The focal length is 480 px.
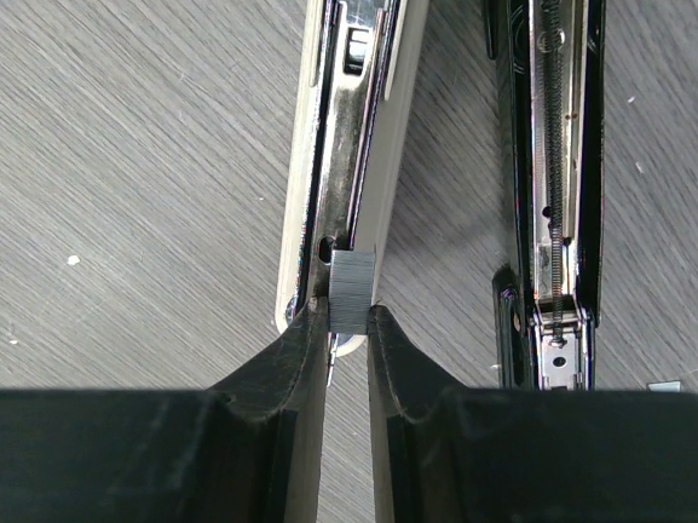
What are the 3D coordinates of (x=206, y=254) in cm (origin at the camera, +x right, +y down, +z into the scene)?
(-5.4, -0.3, 17.9)

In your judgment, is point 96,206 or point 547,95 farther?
point 96,206

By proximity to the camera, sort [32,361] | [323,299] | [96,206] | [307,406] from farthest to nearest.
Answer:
[32,361] > [96,206] > [323,299] > [307,406]

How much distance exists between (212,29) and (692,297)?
183 millimetres

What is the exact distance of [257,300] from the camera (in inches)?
7.36

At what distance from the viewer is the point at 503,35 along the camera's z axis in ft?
0.376

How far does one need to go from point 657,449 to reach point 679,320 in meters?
0.172

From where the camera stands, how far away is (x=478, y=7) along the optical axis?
0.420ft

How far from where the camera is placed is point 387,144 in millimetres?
133

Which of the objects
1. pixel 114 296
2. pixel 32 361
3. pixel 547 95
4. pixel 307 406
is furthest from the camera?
pixel 32 361

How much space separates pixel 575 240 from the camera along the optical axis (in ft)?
0.444

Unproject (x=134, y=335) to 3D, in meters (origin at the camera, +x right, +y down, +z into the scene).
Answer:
(-0.092, 0.032, 0.204)

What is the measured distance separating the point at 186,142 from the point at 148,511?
0.476 ft

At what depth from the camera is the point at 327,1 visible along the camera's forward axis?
0.112 m

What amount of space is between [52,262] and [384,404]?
0.170 m

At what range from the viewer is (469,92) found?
139mm

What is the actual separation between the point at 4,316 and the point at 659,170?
10.24 inches

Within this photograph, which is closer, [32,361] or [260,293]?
[260,293]

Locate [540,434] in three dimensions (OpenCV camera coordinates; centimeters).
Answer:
(1.3, 1.2, 3.2)

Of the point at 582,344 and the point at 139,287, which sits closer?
the point at 582,344

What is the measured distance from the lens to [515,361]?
6.92 inches

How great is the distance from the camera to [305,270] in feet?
0.486

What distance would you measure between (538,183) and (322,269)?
2.63 inches
